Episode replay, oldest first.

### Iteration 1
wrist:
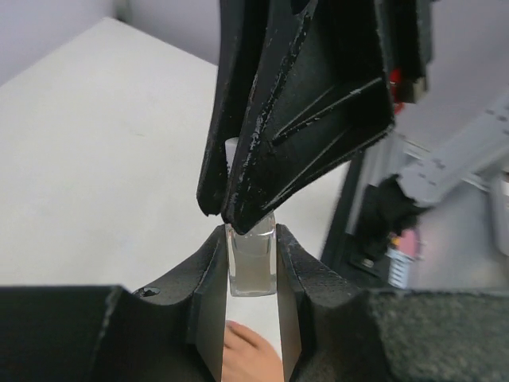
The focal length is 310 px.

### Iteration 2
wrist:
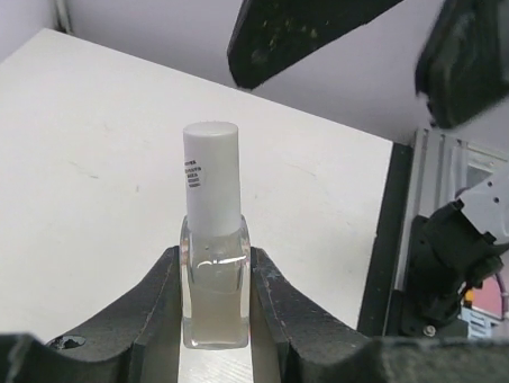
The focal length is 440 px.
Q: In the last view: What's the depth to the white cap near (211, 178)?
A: ~11.9 cm
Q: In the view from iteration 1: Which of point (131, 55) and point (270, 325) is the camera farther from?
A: point (131, 55)
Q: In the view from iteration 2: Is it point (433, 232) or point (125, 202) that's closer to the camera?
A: point (433, 232)
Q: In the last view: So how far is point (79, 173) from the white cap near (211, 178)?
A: ~57.3 cm
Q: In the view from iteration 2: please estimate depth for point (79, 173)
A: ~63.5 cm
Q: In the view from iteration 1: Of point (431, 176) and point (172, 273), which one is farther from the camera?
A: point (431, 176)
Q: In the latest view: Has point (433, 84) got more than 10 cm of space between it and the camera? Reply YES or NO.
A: NO
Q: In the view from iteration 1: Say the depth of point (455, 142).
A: ~42.3 cm
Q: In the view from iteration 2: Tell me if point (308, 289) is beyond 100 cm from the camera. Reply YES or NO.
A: NO
